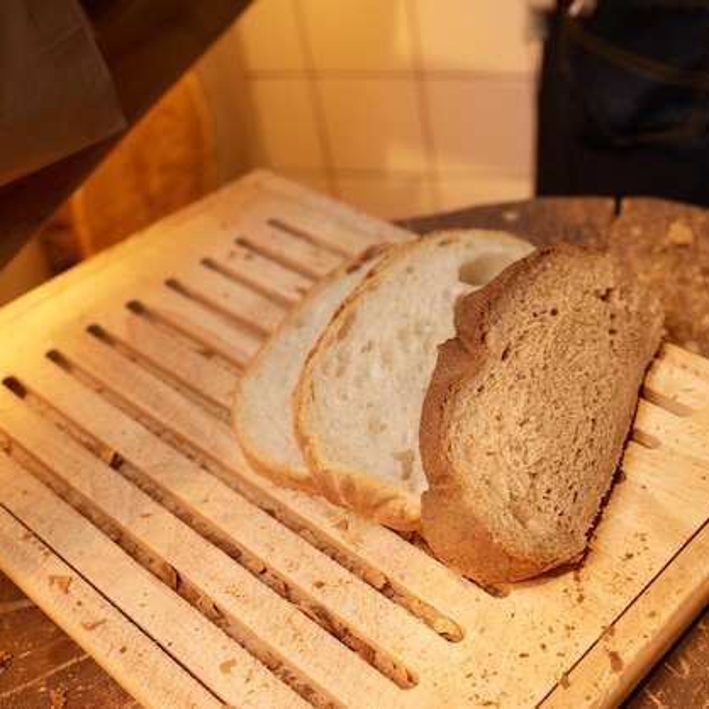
Prompt: distance camera the spot at pixel (5, 363)
(a) 0.679 metres (b) 0.371 metres (c) 1.241 metres
Response: a

Prompt: How far away from the viewer does the slice of bread seen at (533, 413) sit?
(a) 0.328 metres (b) 1.850 metres (c) 1.039 metres (d) 0.584 metres
Response: d

Prompt: Let me know the depth of the spot at pixel (470, 399).
(a) 0.185 metres (b) 0.575 metres (c) 0.326 metres
Response: b

Prompt: Find the real distance, not the image one, between the slice of bread seen at (533, 413) and the spot at pixel (102, 518).
(a) 0.188 metres (b) 0.287 metres
Response: a

Prompt: What is the distance between the spot at pixel (5, 363) and the spot at pixel (324, 435), measured point to point?
(a) 0.302 metres (b) 0.184 metres
Response: b

Prompt: Tell me how far into the scene the spot at pixel (324, 435) sits, measured from the camera.
(a) 1.076 metres (b) 1.946 metres (c) 0.595 metres
Response: c

Prompt: At what distance from the camera does the spot at pixel (102, 518) appear?
(a) 0.359 metres (b) 1.744 metres (c) 0.607 metres (d) 1.029 metres
Response: c

